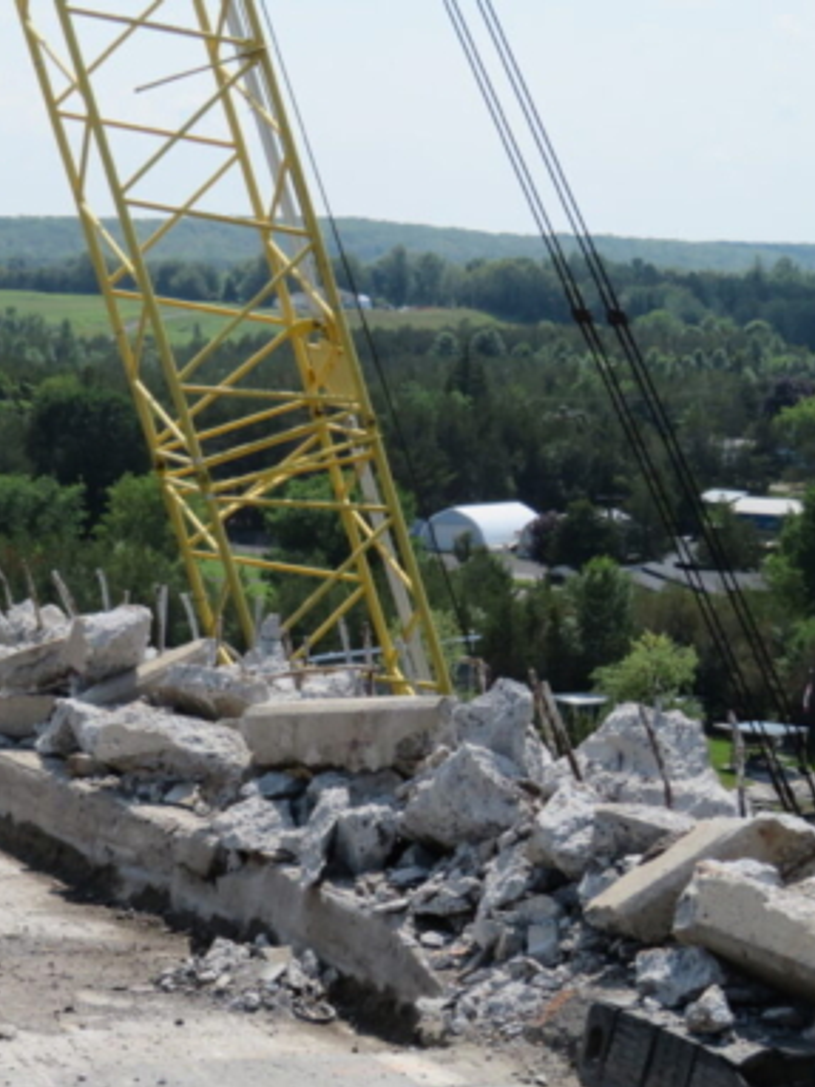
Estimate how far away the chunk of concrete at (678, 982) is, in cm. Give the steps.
Edge pixels: (632, 980), (724, 980)
True size ≈ 29.2 cm
Size in the image = 724 − 632 = 92 px
Focal length ≈ 2310 px
Depth = focal length × true size / size in the image = 2310 × 29.2 / 92 = 733.2 cm
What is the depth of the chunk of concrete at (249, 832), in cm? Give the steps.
Edge pixels: (211, 828), (296, 828)
True size ≈ 35.6 cm
Size in the image = 296 − 211 = 85 px
Depth = focal length × true size / size in the image = 2310 × 35.6 / 85 = 967.5 cm
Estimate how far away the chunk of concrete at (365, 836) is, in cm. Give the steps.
Edge pixels: (363, 804), (363, 874)
True size ≈ 27.7 cm
Size in the image = 874 − 804 = 70 px
Depth = focal length × true size / size in the image = 2310 × 27.7 / 70 = 914.1 cm
